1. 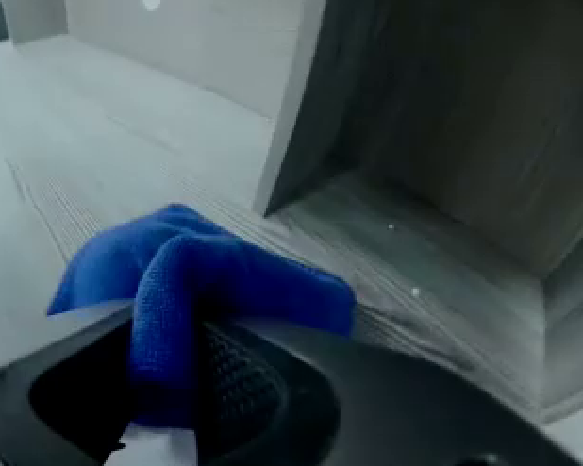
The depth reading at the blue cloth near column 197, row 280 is 0.100 m.
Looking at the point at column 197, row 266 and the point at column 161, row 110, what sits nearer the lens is the point at column 197, row 266.
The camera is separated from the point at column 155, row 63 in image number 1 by 0.334 m.
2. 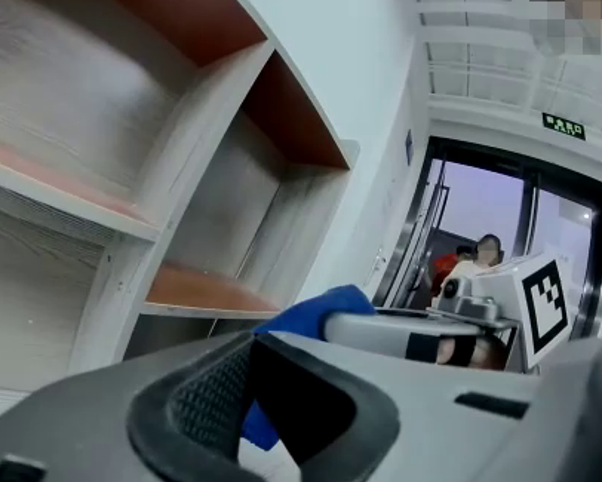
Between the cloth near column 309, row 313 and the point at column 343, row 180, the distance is 0.285 m.
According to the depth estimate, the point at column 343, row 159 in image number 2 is 0.358 m from the camera.
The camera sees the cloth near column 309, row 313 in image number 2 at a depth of 0.160 m.
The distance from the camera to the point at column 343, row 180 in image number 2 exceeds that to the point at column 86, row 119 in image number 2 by 0.235 m.
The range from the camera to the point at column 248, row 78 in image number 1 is 0.291 m.
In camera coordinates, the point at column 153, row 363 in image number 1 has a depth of 0.080 m.
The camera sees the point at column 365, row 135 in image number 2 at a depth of 0.728 m.
